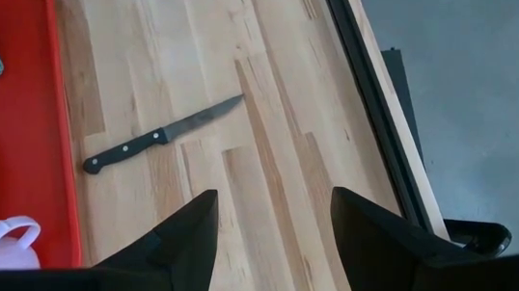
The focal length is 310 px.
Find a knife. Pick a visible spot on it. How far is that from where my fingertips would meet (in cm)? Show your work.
Where the fingertips would meet: at (274, 201), depth ~ 10.9 cm
Knife: at (164, 135), depth ~ 37.9 cm
Forward = object depth - fingertip depth = 37.9 - 10.9 = 27.0 cm
Right of the fingertips ~ -10.7 cm
Down from the fingertips ~ -3.4 cm
Distance = sqrt(forward**2 + right**2 + down**2) = sqrt(27.0**2 + (-10.7)**2 + (-3.4)**2) = 29.2 cm
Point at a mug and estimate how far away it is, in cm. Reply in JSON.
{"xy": [1, 251], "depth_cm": 30.7}
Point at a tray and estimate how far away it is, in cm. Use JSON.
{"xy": [13, 107], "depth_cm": 39.8}
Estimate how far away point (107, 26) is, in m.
0.42
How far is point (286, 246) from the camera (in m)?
0.36
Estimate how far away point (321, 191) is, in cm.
36.8
